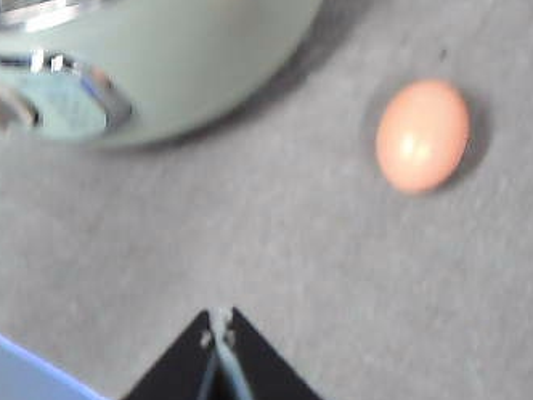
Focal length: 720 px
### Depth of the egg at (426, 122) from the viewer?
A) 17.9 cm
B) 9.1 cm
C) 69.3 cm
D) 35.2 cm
D

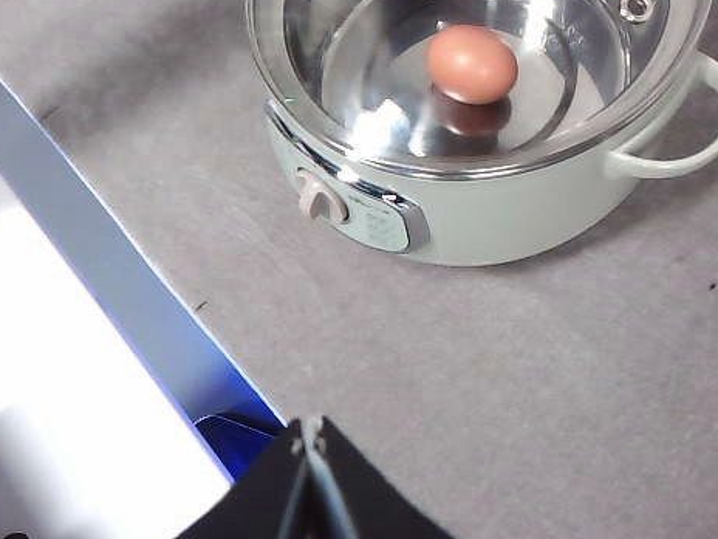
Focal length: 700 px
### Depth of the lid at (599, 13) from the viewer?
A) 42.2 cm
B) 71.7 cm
A

